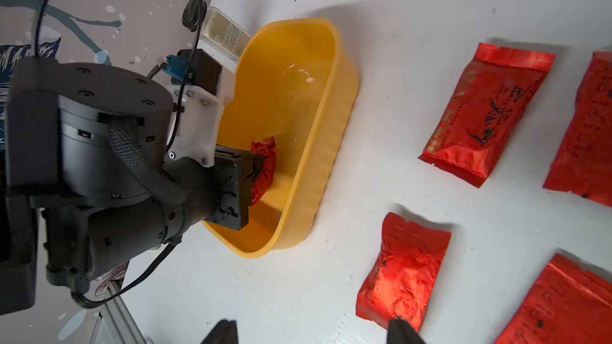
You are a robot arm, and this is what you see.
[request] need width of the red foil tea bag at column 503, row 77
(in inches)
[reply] Around 2.1 in, I'd say.
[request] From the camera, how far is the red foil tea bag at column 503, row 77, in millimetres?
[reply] Approximately 213 mm.
